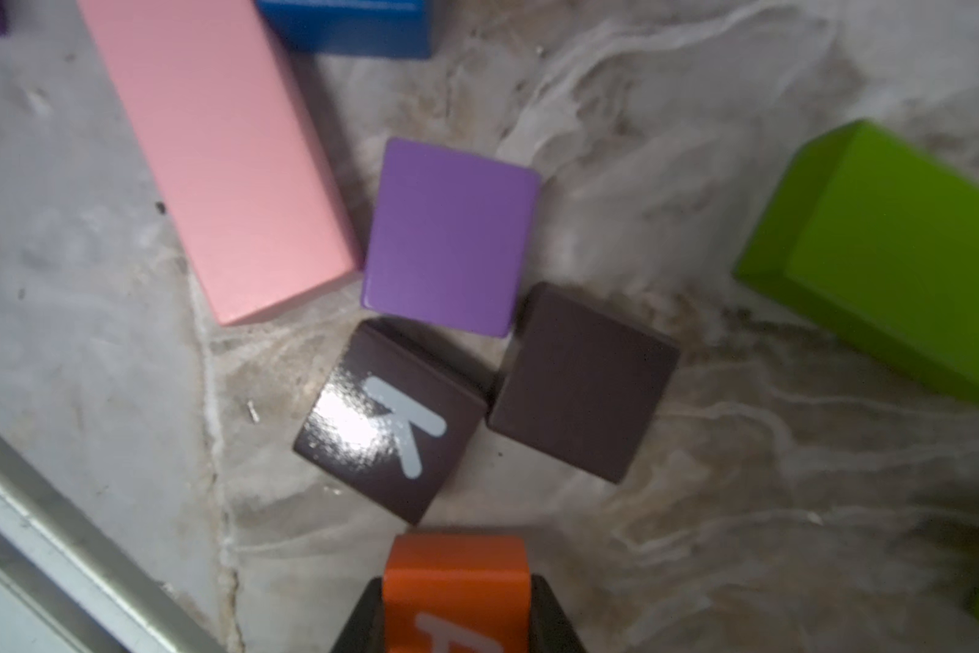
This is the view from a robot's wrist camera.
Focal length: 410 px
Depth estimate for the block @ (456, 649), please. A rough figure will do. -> 82 millimetres
